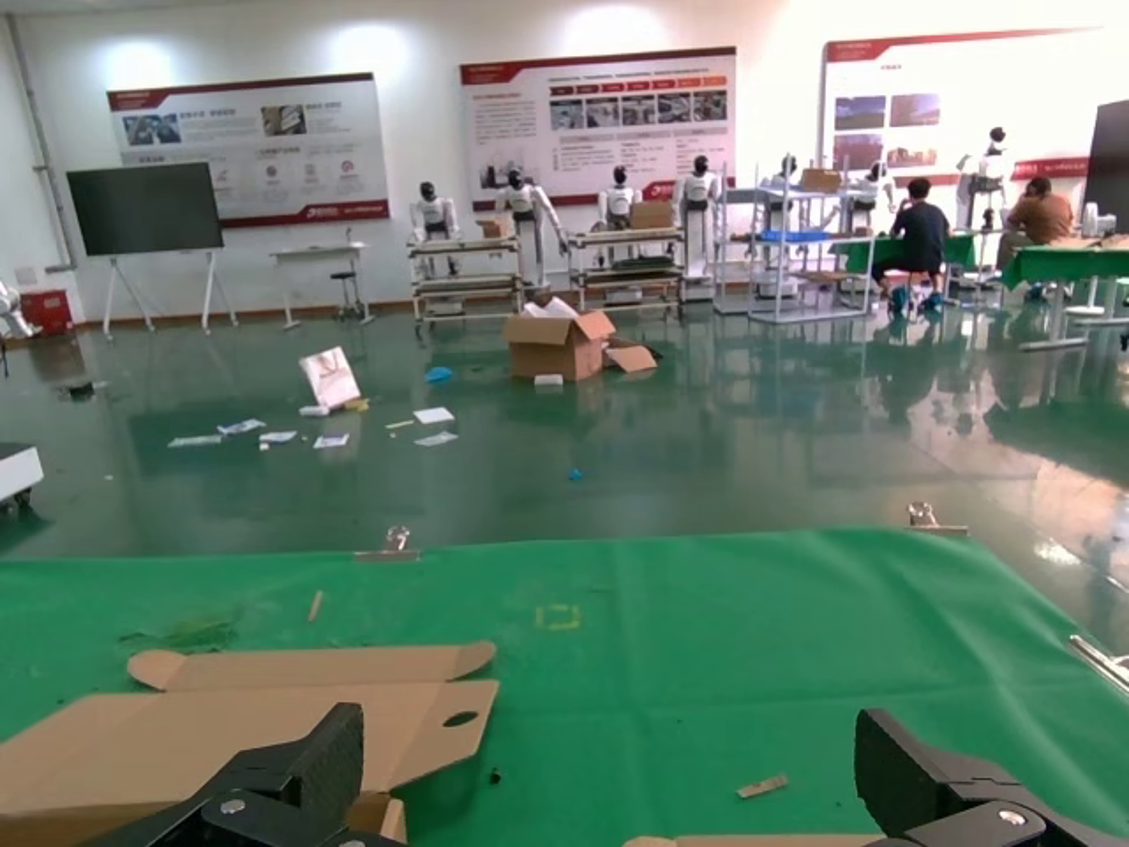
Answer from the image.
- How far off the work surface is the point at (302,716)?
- 0.7 in
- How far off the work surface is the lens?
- 13.9 in
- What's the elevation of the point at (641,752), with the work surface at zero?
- 0.0 in
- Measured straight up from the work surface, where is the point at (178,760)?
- 1.4 in
